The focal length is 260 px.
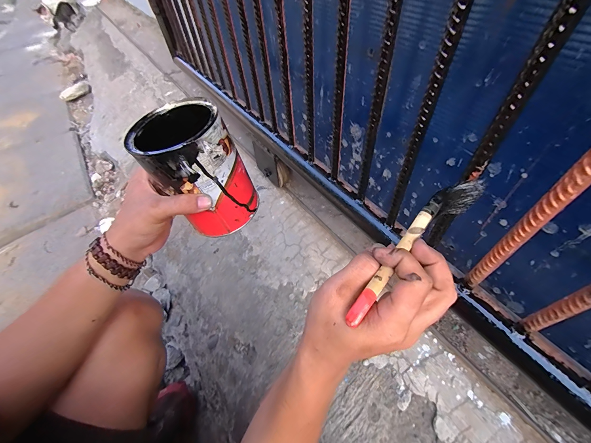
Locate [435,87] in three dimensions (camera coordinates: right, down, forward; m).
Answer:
(0.118, -0.114, 0.223)

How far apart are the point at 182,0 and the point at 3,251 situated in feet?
3.342

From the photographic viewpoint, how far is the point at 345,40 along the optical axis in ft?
0.922

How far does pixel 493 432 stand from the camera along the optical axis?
0.345m

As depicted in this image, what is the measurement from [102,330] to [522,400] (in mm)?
550

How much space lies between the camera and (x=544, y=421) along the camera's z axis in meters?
0.341

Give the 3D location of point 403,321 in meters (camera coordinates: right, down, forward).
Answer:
(0.073, 0.067, 0.177)

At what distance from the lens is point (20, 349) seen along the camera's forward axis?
261 mm

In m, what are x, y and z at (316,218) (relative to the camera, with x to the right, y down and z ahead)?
(0.047, -0.005, 0.580)

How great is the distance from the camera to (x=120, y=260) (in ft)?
0.923

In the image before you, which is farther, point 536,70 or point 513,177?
point 513,177

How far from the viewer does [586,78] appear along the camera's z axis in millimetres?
224

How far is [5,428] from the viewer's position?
0.257 meters

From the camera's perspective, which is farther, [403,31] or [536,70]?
[403,31]

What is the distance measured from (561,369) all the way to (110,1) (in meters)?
3.032

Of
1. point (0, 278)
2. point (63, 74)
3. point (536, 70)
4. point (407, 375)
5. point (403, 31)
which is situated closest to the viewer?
point (536, 70)

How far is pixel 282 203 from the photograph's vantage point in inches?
24.45

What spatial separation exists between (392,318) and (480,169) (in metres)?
0.150

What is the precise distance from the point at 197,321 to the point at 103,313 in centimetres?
32.4

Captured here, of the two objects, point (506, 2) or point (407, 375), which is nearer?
point (506, 2)

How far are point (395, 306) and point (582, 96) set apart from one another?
0.832 ft

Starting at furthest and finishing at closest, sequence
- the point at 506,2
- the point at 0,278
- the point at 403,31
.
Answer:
1. the point at 0,278
2. the point at 403,31
3. the point at 506,2

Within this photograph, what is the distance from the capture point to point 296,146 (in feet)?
1.608
